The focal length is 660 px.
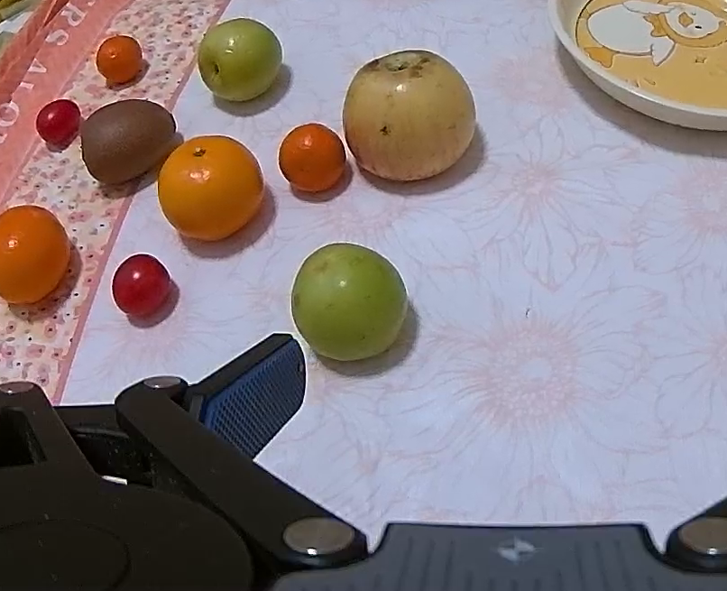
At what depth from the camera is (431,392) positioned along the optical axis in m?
0.307

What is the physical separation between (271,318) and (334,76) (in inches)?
7.10

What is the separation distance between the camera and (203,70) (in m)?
0.412

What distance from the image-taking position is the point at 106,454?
0.095m

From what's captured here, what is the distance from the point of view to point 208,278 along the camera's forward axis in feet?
1.191

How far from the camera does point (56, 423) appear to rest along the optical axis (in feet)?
0.284

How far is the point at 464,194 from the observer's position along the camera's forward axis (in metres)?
0.361

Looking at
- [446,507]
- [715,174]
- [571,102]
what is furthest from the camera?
[571,102]

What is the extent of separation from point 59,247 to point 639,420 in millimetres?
319

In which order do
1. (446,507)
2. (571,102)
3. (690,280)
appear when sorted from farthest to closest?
1. (571,102)
2. (690,280)
3. (446,507)

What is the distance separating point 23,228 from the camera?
351mm

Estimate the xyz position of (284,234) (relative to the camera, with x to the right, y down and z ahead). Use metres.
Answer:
(-0.044, -0.033, 0.369)

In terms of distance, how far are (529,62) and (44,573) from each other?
41.7 cm

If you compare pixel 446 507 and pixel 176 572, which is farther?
pixel 446 507

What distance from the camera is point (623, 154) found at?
357mm

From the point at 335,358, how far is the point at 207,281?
97 mm

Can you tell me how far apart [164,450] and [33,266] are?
0.315 meters

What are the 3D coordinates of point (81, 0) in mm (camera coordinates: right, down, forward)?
(-273, -251, 539)

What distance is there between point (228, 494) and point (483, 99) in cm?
36.4

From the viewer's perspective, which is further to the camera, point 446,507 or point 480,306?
point 480,306

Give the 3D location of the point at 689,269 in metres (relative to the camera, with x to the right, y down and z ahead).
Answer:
(0.163, -0.010, 0.311)

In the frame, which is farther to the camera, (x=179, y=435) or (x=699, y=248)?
(x=699, y=248)

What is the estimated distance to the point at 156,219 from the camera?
15.44 inches
